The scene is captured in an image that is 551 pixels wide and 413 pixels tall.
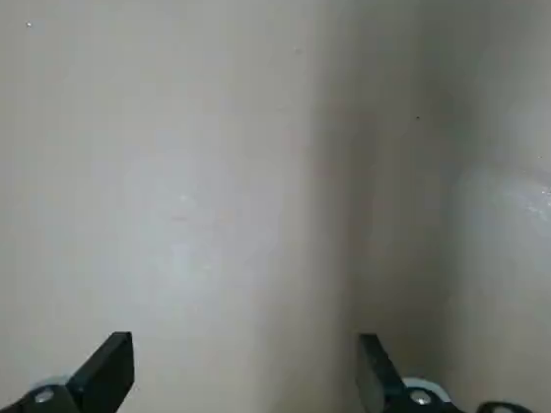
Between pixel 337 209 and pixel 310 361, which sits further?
pixel 310 361

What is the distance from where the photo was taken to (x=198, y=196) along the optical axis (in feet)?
1.817

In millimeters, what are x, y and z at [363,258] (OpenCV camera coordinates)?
(131, 79, 574)

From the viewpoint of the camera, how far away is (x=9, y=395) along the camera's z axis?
2.004ft

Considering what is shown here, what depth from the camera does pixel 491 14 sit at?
0.513 m

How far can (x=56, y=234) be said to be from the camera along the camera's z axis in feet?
1.842

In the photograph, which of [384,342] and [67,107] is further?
[384,342]

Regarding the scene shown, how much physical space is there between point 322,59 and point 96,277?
46.0 cm

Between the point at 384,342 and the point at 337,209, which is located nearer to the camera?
the point at 337,209

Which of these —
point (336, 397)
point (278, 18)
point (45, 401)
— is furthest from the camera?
point (336, 397)

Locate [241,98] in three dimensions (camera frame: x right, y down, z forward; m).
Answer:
(-0.048, -0.149, 0.529)

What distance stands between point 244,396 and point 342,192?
0.368 m

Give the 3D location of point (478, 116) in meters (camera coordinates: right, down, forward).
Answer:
(0.283, -0.125, 0.538)

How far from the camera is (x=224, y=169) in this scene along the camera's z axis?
0.547 m

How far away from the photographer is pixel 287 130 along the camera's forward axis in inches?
21.17

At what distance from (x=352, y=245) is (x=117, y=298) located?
14.47 inches

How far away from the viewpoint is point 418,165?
549mm

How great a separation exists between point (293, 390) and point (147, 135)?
1.506 feet

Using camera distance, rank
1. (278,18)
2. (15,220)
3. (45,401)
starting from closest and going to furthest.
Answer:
(45,401) < (278,18) < (15,220)

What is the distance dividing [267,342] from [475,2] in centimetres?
56.4

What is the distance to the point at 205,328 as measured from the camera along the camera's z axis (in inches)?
23.35

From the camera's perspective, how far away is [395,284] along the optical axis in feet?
1.913

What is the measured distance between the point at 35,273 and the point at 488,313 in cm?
70.2
